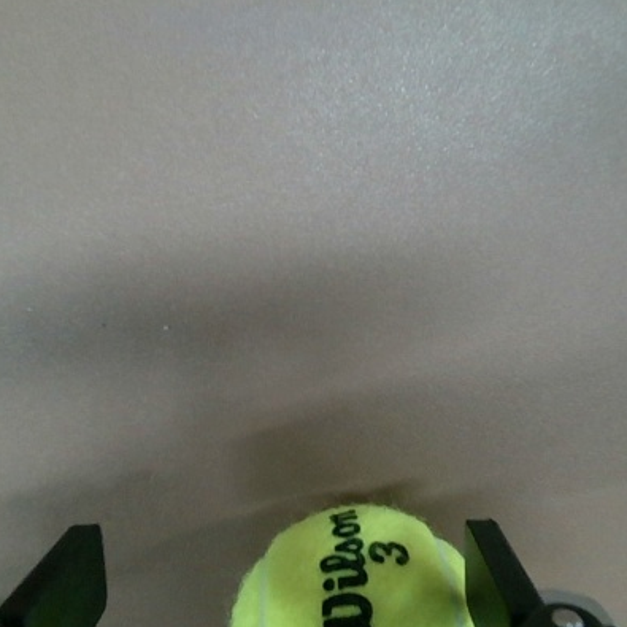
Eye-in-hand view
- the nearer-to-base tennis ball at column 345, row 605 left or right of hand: Right.
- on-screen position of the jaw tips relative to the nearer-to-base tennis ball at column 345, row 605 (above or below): Above.
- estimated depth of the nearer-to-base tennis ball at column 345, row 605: 13.1 cm.
